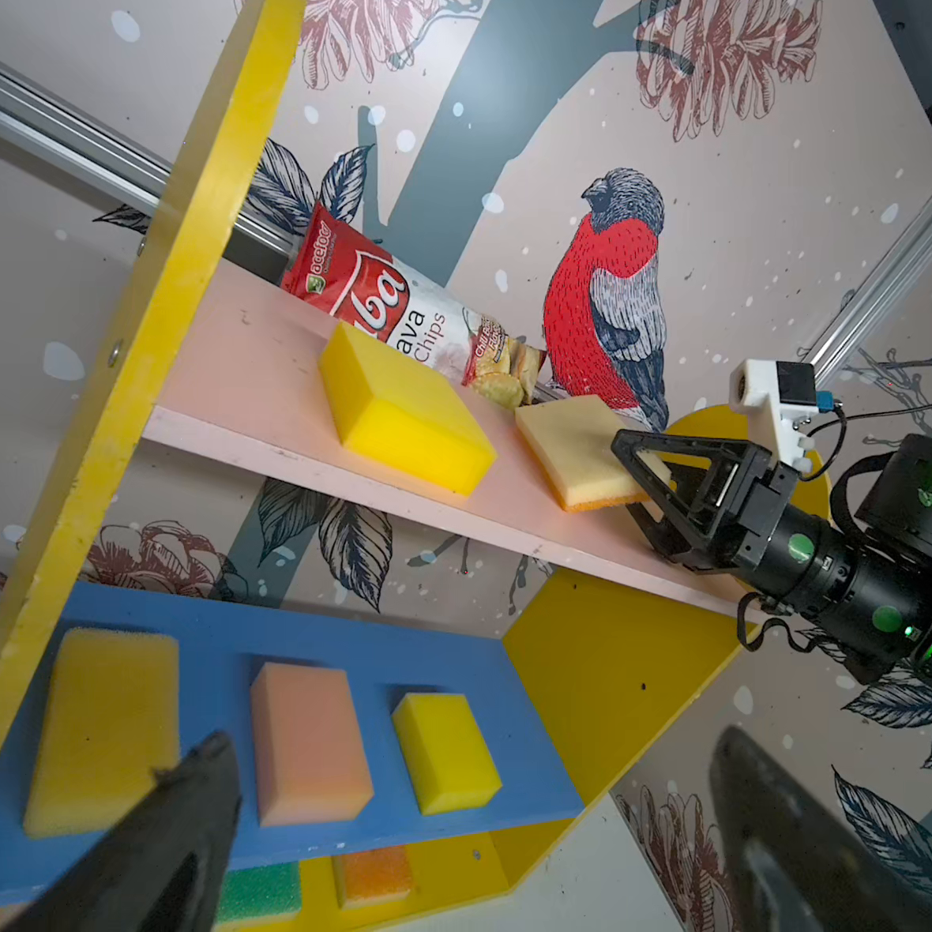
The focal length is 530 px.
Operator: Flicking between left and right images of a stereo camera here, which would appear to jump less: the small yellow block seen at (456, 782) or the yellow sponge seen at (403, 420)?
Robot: the small yellow block
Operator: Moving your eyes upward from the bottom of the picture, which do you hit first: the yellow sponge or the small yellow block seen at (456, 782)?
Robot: the small yellow block
